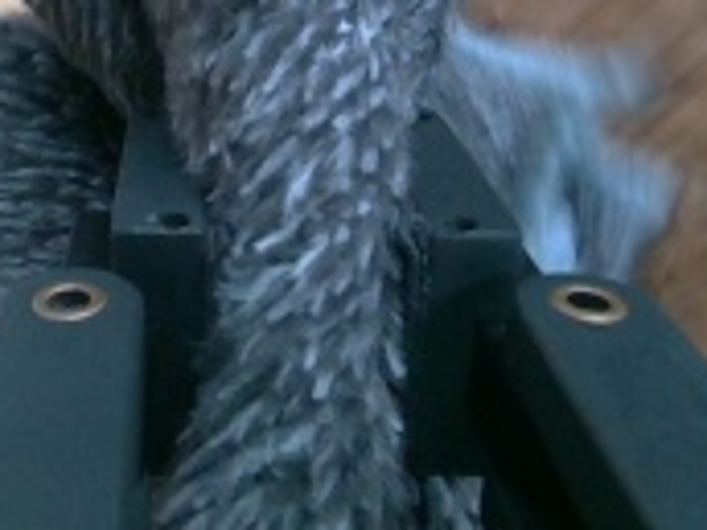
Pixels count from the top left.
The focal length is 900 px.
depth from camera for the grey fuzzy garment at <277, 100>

roughly 3.3 inches

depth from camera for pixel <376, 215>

roughly 3.3 inches

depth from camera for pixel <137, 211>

roughly 3.2 inches

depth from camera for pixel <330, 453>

roughly 3.1 inches

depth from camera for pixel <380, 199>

roughly 3.3 inches

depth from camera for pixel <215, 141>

roughly 3.4 inches

